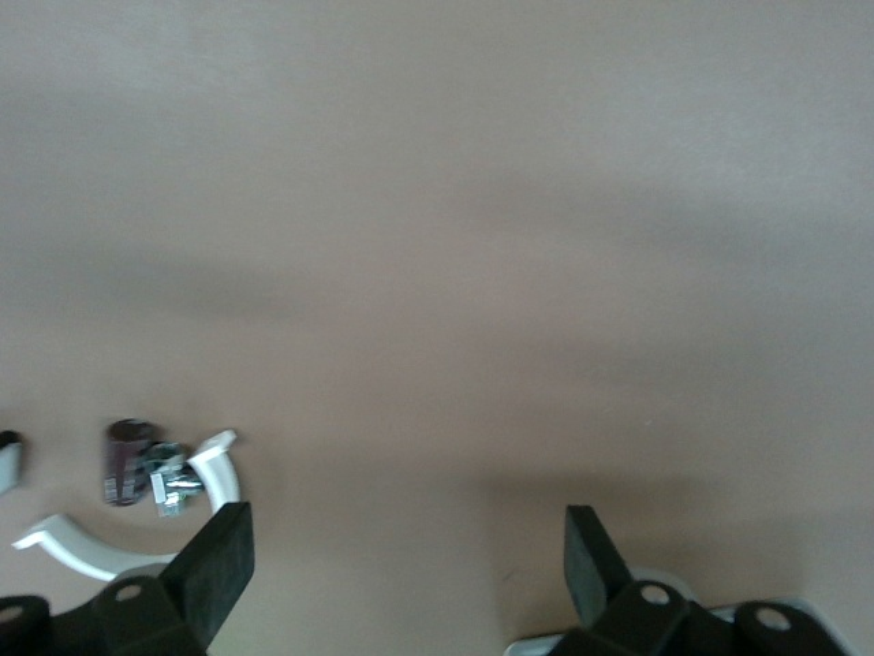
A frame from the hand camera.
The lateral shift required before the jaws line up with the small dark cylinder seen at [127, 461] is 222 mm to the left.
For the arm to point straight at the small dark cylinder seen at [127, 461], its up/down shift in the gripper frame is 51 mm down.
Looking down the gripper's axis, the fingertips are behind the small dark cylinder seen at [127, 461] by 219 mm.
